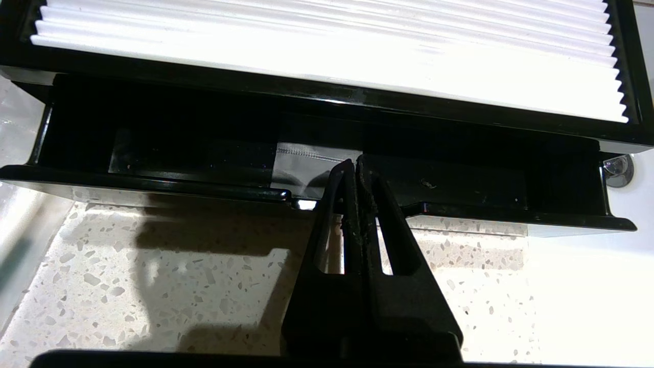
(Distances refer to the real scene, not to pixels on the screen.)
Distance, the spot at pixel (130, 45) to the spot at pixel (124, 200)? Reply in plain English.
Close to 55 millimetres.

camera to the spot at pixel (167, 314) distance pls
Reply in plain English.
143 millimetres, roughly.

Depth estimate for the spot at pixel (130, 45), please. Reply in plain English.
Roughly 98 millimetres from the viewpoint.

